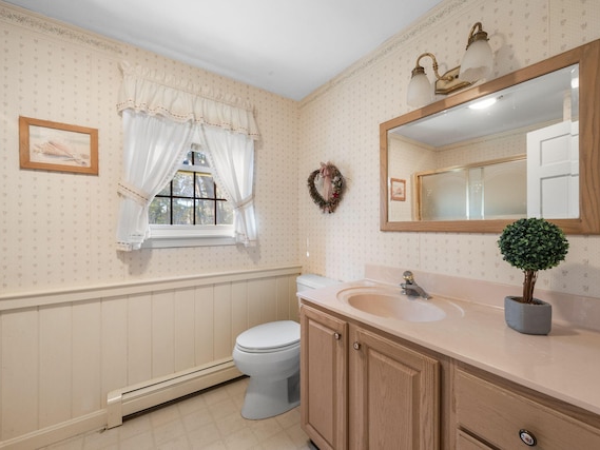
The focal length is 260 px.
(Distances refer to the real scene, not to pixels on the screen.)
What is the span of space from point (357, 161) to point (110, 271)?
1.79 m

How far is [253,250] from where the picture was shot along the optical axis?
2192 mm

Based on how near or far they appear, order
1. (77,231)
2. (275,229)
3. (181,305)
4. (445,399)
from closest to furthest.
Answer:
(445,399) → (77,231) → (181,305) → (275,229)

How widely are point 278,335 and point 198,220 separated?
3.47ft

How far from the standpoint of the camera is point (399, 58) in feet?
5.09

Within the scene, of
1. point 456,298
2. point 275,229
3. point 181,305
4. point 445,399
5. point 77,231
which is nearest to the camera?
point 445,399

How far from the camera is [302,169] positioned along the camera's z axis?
7.80 feet

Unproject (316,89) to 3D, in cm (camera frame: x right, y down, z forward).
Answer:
(15, -116, 217)

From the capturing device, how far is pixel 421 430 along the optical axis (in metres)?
0.84

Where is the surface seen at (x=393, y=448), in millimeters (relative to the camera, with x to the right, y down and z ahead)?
(349, 824, 928)

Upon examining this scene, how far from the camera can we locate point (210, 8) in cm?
140

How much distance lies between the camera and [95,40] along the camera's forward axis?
162 cm

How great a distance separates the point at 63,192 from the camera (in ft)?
5.07

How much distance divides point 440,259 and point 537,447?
2.82 feet

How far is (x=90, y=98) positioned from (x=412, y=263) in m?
2.20

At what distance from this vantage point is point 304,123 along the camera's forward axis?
236 cm

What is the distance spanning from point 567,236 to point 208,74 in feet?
7.69

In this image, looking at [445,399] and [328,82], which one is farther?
[328,82]

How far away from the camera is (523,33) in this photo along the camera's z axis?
107 cm

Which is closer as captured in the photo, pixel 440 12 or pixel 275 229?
pixel 440 12

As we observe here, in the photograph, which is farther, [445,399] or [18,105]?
[18,105]

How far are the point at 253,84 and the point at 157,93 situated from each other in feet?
2.45

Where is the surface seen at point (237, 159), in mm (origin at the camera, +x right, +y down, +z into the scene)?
(-497, -531, 2085)
